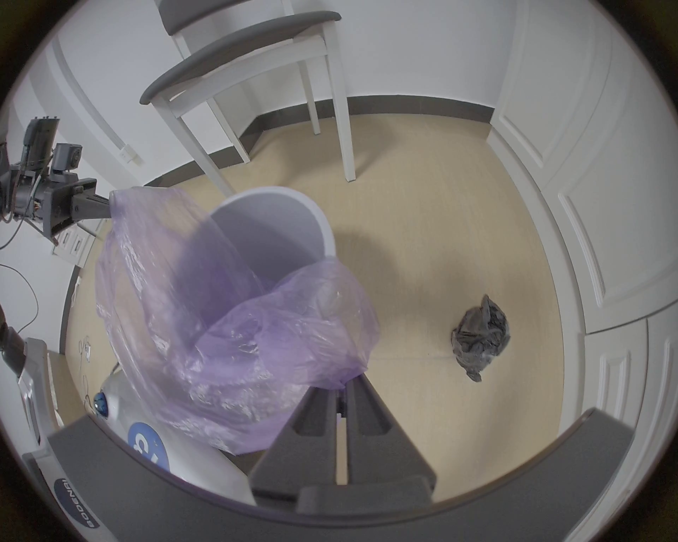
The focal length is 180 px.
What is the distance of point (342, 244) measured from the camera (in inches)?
17.62

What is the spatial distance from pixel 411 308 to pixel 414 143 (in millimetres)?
613

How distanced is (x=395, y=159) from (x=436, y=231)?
310 mm

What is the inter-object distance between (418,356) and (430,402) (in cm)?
9.9

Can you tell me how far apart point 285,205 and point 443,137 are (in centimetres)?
76.0

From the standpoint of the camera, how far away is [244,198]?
224 mm

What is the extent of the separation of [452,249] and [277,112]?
0.970 m

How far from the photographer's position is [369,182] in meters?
0.516

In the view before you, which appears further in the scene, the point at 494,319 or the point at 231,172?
the point at 231,172

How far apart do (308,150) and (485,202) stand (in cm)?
64.9

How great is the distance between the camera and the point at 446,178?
48.8cm

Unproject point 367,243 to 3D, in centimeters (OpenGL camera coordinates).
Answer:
(6.9, 6.7, -43.8)

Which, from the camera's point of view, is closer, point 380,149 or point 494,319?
point 494,319

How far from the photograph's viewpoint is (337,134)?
65.6cm

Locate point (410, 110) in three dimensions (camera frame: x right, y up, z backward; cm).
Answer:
(33.6, 75.8, -65.2)

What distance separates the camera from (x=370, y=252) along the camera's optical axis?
1.404 feet

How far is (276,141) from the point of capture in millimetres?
705

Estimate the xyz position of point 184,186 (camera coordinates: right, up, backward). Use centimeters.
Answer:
(-81.7, 44.9, -73.2)

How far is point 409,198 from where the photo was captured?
1.554ft

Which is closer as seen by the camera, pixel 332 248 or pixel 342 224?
pixel 332 248

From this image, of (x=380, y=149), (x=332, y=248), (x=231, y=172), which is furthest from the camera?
(x=231, y=172)

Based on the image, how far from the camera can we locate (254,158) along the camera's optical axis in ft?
2.224

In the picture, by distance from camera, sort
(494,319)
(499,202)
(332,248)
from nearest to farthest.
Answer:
(332,248) → (494,319) → (499,202)
